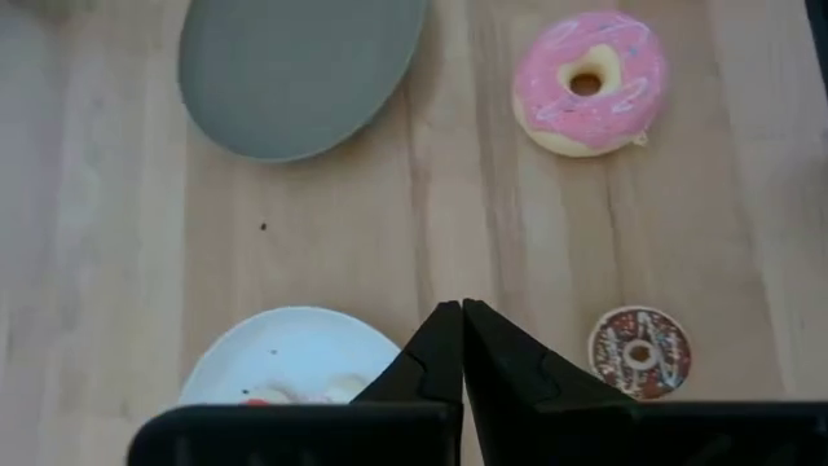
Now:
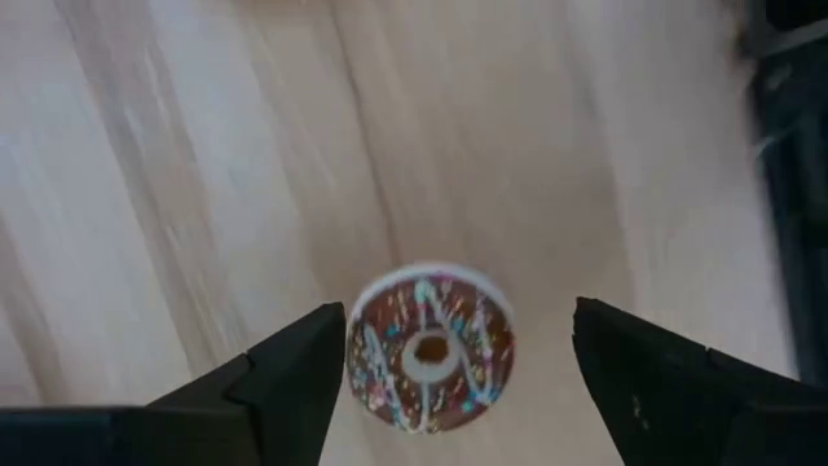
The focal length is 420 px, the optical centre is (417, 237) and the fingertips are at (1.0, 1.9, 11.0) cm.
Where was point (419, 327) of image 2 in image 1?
[637, 336]
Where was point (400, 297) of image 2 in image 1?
[629, 316]
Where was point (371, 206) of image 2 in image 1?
[612, 270]
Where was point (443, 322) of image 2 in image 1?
[651, 335]
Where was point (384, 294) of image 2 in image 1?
[621, 314]
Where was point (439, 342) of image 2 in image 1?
[644, 350]
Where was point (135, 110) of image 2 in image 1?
[501, 210]
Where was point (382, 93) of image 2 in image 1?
[627, 218]
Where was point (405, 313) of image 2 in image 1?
[631, 326]
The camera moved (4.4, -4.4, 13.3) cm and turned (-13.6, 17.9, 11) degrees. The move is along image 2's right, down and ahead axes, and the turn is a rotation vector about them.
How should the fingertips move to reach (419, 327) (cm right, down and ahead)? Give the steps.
Match in image 1: (637, 336)
Lens distortion: small
Without the rotation = (637, 336) rotated by (13.6, -17.9, -11) degrees = (491, 203)
Shift in y = 203 - 327 = -124 px
Pixels from centre = 203 - 237 = -34 px
Depth = (focal length * move down - pixels from centre * move ahead) / shift = (420 * (-4.4) - (-34) * 13.3) / (-124) = (-1848 - (-452.2)) / (-124) = -1395.8 / (-124) = 11.3 cm
Right of the camera = (x - centre x) * depth / focal length = (419 - 417) * 11.3 / 420 = 0.1 cm
Down from the camera = (y - centre y) * depth / focal length = (327 - 237) * 11.3 / 420 = 2.4 cm
Offset = (right, down, depth) - fingertips = (0.1, 2.4, 11.3) - (1.0, 1.9, 11.0) = (-0.9, 0.5, 0.3) cm
Between the fingers? yes
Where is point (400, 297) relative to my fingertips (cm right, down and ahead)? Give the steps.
Match in image 1: (629, 316)
Lens distortion: small
Without the rotation = (629, 316) rotated by (13.6, -17.9, -11) degrees = (483, 187)
Shift in y = 187 - 297 = -110 px
Pixels from centre = 187 - 237 = -50 px
Depth = (focal length * move down - pixels from centre * move ahead) / shift = (420 * (-4.4) - (-50) * 13.3) / (-110) = (-1848 - (-665)) / (-110) = -1183 / (-110) = 10.8 cm
Right of the camera = (x - centre x) * depth / focal length = (400 - 417) * 10.8 / 420 = -0.4 cm
Down from the camera = (y - centre y) * depth / focal length = (297 - 237) * 10.8 / 420 = 1.5 cm
Offset = (right, down, depth) - fingertips = (-0.4, 1.5, 10.8) - (1.0, 1.9, 11.0) = (-1.4, -0.4, -0.2) cm
Between the fingers? yes
